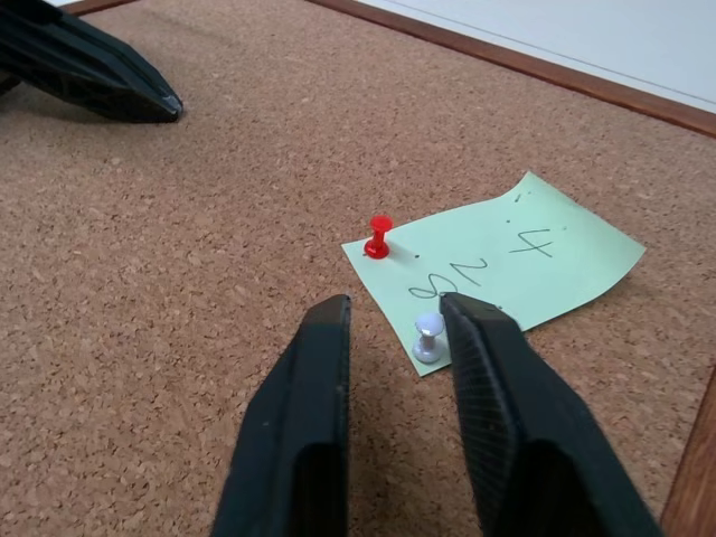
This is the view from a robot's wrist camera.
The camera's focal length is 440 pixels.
The distance separating the white pushpin at pixel <427, 337> and the green note at pixel <503, 263> is roughly 0.041 metres.
The depth of the white pushpin at pixel <427, 337> is 0.110 metres.
The range from the camera to the green note at pixel <503, 263> is 0.134 metres.
Ranking the spot at <676, 374> and the spot at <614, 86> by depth, the farther comes out as the spot at <614, 86>.
